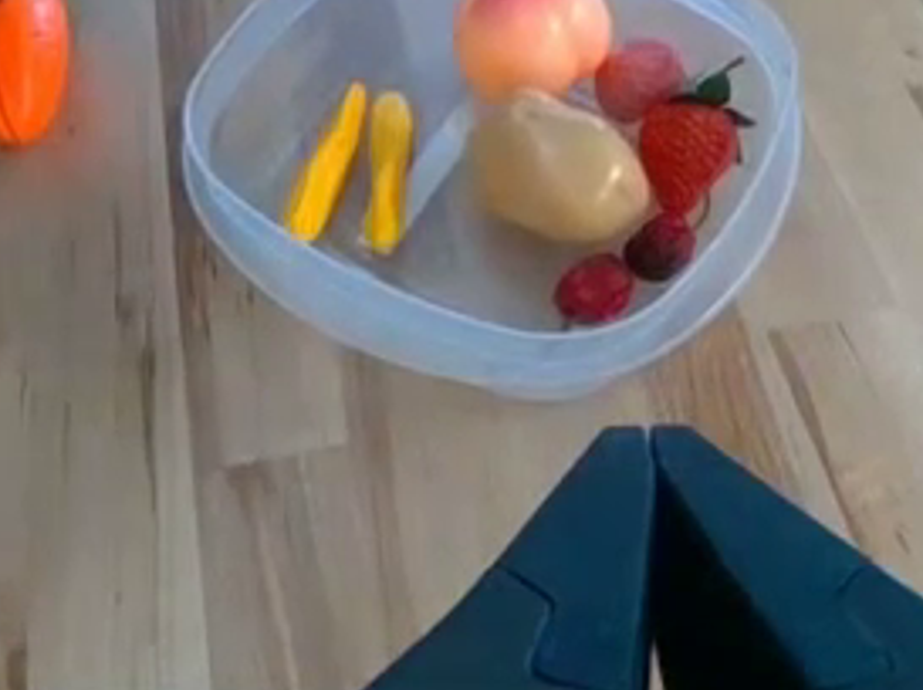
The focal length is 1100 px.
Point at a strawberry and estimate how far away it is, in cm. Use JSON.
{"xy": [688, 130], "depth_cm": 35.3}
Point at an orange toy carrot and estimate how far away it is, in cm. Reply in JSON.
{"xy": [5, 32], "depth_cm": 35.2}
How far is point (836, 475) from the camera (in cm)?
32.8
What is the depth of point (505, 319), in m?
0.35
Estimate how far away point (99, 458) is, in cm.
31.1
